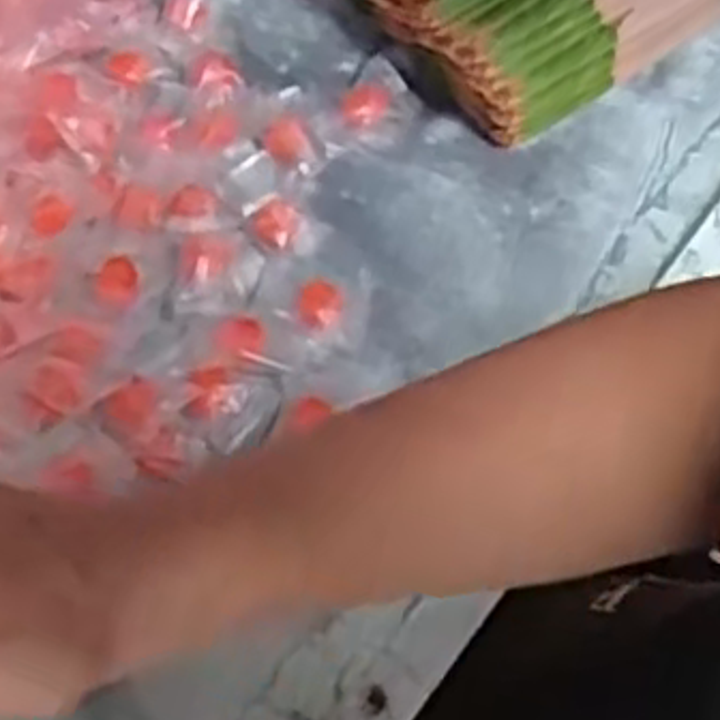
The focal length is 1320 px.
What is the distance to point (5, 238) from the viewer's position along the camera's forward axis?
1.825 feet

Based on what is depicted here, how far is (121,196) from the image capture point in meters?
0.591

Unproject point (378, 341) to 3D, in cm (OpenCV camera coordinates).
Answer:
(0.8, -0.9, 58.4)

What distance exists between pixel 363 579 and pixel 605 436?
0.280ft

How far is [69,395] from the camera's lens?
53.7cm

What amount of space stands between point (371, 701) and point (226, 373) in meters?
0.143

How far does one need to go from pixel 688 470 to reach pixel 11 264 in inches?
11.97

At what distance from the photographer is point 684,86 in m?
0.657

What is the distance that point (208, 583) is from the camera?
1.200 ft

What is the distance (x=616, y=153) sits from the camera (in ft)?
2.088

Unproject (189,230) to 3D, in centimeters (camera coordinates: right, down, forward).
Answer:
(-7.8, -5.9, 59.7)

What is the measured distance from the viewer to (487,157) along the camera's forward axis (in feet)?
2.079

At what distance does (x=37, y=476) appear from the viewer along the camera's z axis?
21.68 inches

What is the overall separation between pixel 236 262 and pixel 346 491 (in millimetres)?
247

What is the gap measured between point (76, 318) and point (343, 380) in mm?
121

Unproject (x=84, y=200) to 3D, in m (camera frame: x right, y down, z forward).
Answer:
(-0.124, -0.072, 0.588)

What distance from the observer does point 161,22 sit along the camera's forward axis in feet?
2.096

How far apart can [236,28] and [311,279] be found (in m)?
0.151
